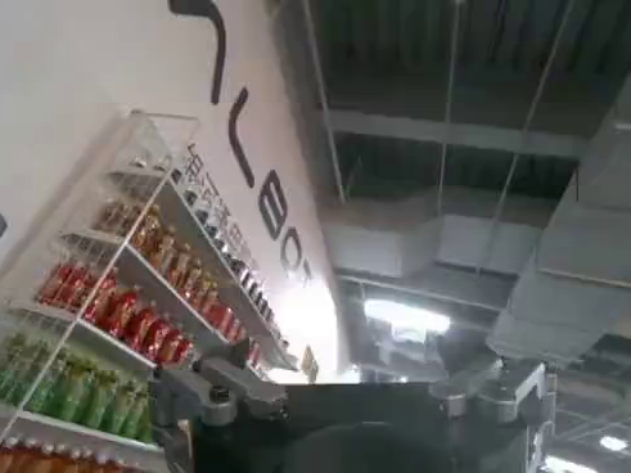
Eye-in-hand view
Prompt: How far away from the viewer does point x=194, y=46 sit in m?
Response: about 2.75 m

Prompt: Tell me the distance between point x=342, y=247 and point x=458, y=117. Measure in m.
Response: about 2.88 m

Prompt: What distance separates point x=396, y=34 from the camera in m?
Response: about 4.31 m

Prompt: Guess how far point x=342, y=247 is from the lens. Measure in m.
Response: about 6.43 m

